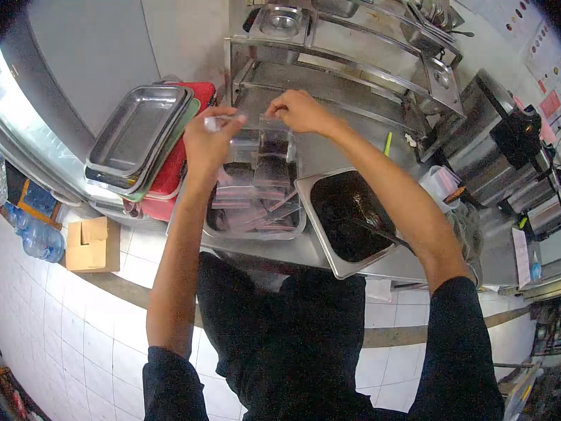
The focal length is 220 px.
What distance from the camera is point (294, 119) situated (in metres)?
0.319

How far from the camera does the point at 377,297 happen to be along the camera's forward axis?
0.945 metres

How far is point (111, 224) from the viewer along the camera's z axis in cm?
105.7

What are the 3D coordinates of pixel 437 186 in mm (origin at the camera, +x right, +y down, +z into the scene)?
(413, -66, 455)

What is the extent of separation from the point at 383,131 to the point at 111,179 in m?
0.769

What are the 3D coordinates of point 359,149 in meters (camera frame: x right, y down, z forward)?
(0.110, -0.086, 0.280)

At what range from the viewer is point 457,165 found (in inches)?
19.58

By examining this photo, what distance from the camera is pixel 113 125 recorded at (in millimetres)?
383

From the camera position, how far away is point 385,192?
0.273 metres

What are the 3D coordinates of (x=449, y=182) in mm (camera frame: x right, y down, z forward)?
(447, -78, 440)

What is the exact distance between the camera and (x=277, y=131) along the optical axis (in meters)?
0.427

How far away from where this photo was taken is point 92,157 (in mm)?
355

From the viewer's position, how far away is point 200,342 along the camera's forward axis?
0.997 meters
